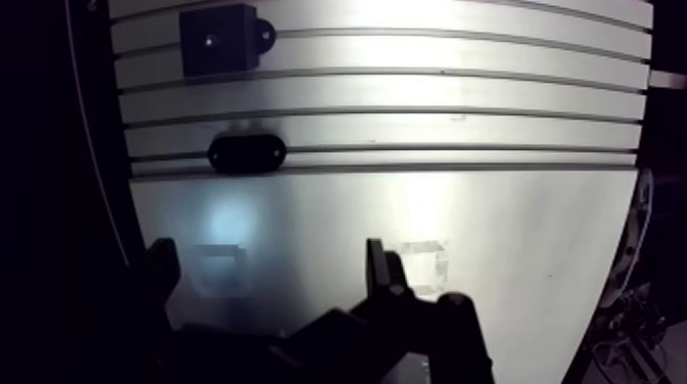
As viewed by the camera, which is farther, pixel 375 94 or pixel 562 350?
pixel 562 350

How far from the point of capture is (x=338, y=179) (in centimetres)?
51.3

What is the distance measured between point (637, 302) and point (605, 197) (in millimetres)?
1864

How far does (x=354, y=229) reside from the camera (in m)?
0.542

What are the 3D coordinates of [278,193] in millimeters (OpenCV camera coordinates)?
(-81, -12, 521)

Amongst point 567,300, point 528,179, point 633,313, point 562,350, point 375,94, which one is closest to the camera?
point 375,94

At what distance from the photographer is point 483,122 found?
491 mm

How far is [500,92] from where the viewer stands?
0.473 meters

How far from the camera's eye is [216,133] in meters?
0.493

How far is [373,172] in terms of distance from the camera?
511 millimetres

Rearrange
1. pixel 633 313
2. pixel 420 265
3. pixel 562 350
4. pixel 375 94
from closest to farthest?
pixel 375 94
pixel 420 265
pixel 562 350
pixel 633 313

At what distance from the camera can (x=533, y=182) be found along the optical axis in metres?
0.515

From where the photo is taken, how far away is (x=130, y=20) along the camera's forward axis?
424 mm

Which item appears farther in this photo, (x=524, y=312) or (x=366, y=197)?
(x=524, y=312)

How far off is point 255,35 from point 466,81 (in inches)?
10.57

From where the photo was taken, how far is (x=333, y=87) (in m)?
0.471

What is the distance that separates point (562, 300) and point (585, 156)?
26.7 cm

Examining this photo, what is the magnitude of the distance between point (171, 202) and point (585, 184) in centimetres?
61.7

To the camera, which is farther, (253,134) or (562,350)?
(562,350)

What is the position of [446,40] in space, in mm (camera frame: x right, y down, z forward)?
(133, -202, 445)

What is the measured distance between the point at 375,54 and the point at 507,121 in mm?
200

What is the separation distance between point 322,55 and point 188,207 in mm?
277

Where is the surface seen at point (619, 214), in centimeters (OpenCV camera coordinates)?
(47.1, 2.1, 53.8)
